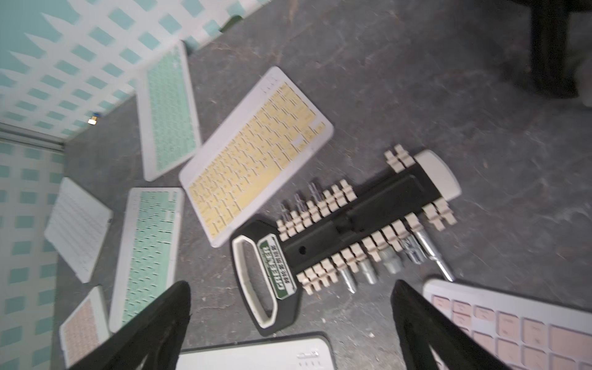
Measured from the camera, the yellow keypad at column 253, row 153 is 12.6 in away.
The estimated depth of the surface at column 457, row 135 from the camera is 8.9 in.
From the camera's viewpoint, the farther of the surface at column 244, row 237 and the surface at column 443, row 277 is the surface at column 244, row 237.
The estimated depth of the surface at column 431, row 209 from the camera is 8.5 in.
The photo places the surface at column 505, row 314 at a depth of 7.5 in.
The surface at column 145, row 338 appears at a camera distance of 2.7 in.
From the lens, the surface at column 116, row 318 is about 15.2 in away.
